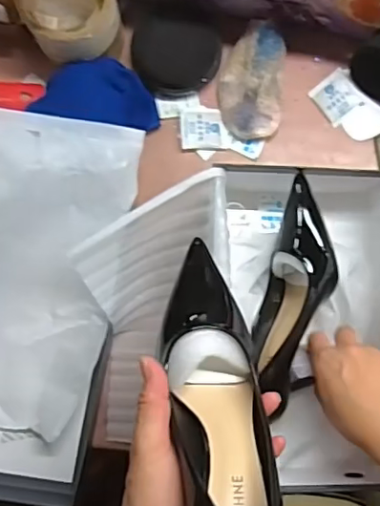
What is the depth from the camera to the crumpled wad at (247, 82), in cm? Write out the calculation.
Edge pixels: (255, 22), (245, 141)
Actual span parallel to the image plane ≈ 12.8 cm
Span in pixels = sqrt((255 - 245)^2 + (141 - 22)^2) = 119 px
Focal length ≈ 570 px
Depth = focal length * actual span / span in pixels = 570 * 12.8 / 119 = 61.3 cm
